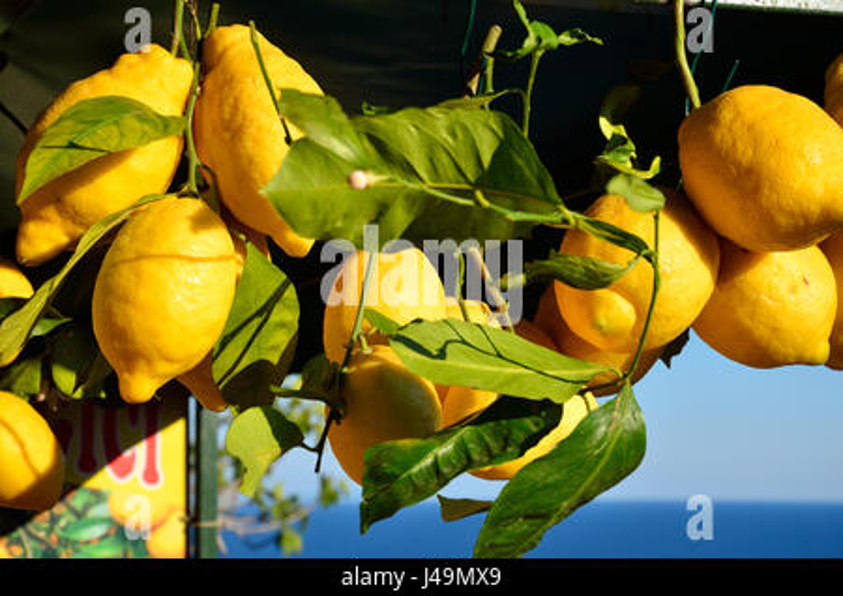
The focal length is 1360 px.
Can I get the width of the yellow lemon @ <248, 126>?
I'd estimate 2.5in.
What distance separates the lemon stem @ <347, 355> from the green leaf @ <407, 173>?
Roughly 4.3in in a straight line.
How long does the lemon stem @ <347, 355> measure from end to end?
around 4.2in
Next: overall length of the yellow lemon @ <248, 126>.
About 4.5in, I think.
Looking at this photo, what's the depth of the twig @ <482, 62>?
Around 29.0in.
